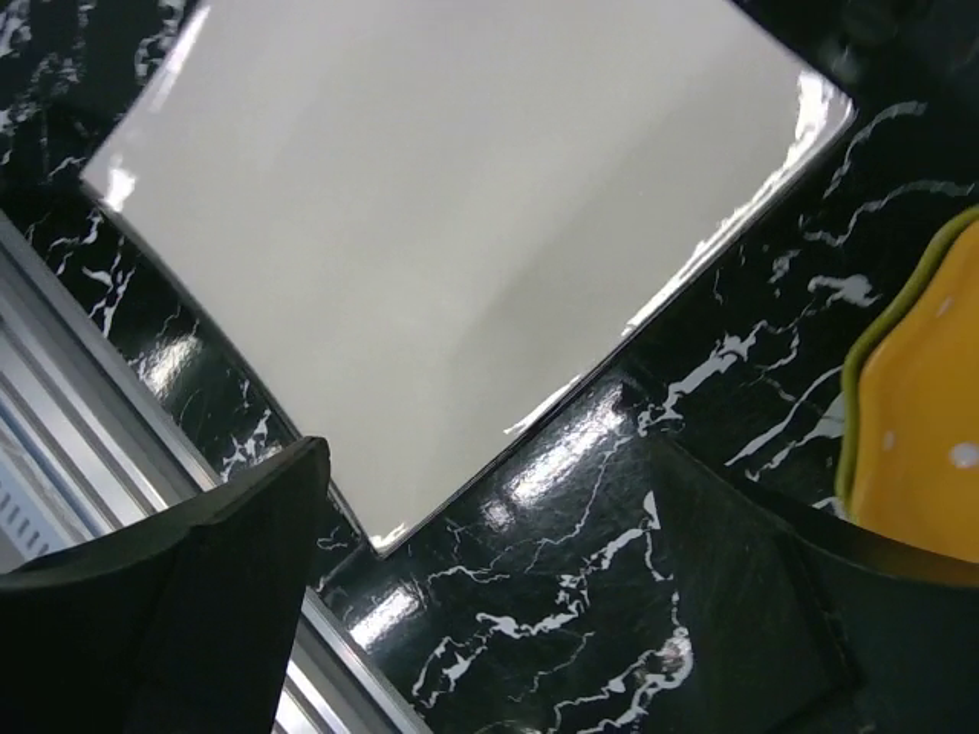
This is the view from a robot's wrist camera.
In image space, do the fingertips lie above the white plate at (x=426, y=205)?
no
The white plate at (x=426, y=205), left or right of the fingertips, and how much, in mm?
22 millimeters to the left
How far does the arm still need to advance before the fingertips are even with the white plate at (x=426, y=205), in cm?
about 10.0 centimeters
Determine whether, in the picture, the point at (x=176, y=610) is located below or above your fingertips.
below
